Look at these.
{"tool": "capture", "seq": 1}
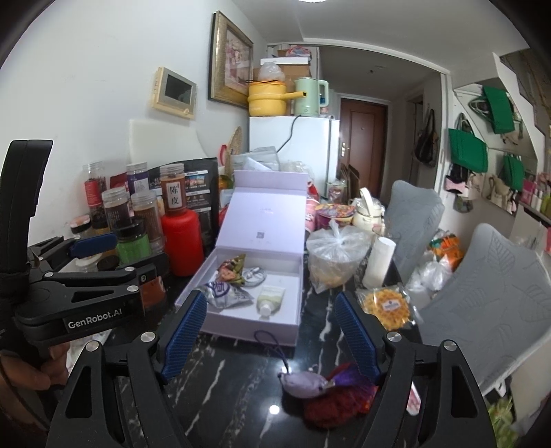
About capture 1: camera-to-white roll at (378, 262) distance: 44 cm
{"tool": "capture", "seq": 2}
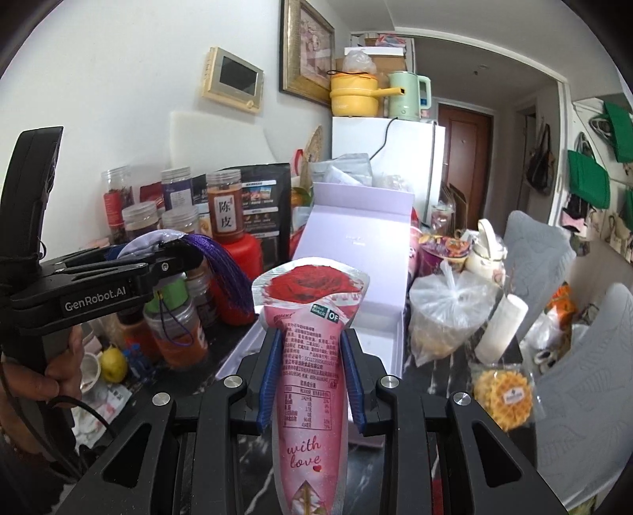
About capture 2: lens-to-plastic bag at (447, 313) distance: 32 cm
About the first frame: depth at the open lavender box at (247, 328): 33 cm
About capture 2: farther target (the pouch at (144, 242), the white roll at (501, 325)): The white roll
